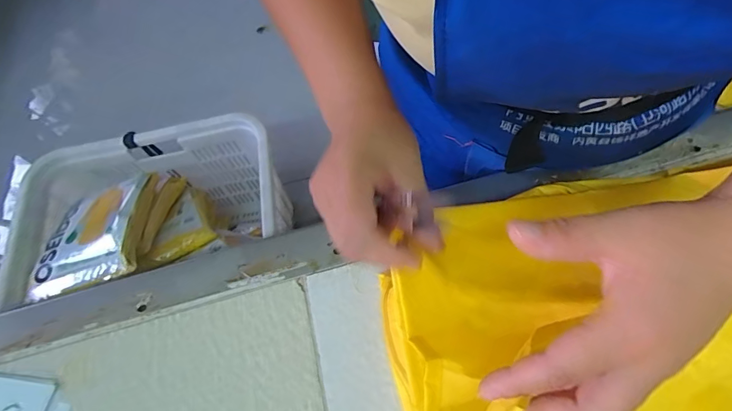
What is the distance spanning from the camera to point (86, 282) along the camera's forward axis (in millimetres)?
931

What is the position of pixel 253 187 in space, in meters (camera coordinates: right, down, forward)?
(-0.348, -0.058, 1.345)

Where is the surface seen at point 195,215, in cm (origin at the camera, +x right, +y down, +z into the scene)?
(-43.1, 2.3, 110.7)

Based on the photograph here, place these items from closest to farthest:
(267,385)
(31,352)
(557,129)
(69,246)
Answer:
(557,129), (267,385), (31,352), (69,246)

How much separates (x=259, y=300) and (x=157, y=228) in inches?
31.92

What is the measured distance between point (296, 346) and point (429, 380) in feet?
0.461

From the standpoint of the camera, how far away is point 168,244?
1.026 meters

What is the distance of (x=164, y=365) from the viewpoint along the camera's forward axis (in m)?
0.380

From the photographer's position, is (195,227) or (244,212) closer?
(195,227)

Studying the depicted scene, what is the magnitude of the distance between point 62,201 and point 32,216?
0.211ft

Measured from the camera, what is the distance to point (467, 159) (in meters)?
0.429

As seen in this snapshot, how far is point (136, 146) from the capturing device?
3.620 ft

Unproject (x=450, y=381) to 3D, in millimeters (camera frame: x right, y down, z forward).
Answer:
(58, 117, 275)

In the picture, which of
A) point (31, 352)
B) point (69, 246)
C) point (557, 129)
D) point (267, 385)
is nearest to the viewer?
point (557, 129)

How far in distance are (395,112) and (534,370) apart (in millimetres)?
174

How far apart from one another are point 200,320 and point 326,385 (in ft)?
0.432

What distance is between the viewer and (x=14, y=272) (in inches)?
37.24

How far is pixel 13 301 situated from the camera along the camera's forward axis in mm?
935

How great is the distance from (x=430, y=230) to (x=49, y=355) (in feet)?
1.221

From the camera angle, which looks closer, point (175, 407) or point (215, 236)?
point (175, 407)

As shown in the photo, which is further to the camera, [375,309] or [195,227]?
[195,227]

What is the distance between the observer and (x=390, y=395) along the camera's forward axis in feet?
1.123

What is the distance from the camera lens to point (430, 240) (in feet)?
0.789
